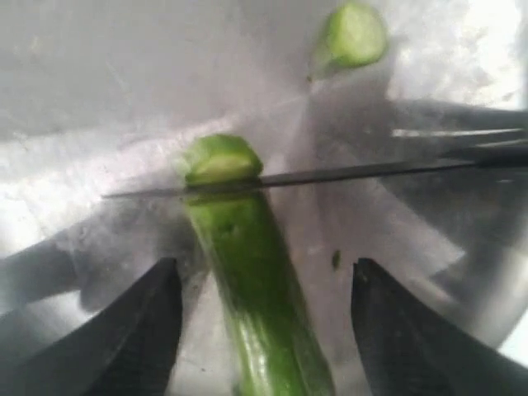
> With a horizontal ruler's zero at the left edge of the photo, which has the larger reading, the knife at 329,176 or the short pale-green round at 219,158?
[A] the knife
[B] the short pale-green round
A
> If the short pale-green round at 219,158 slid into the knife at 329,176, which way would the knife at 329,176 get knocked from the camera's view, left or right?
[A] right
[B] left
A
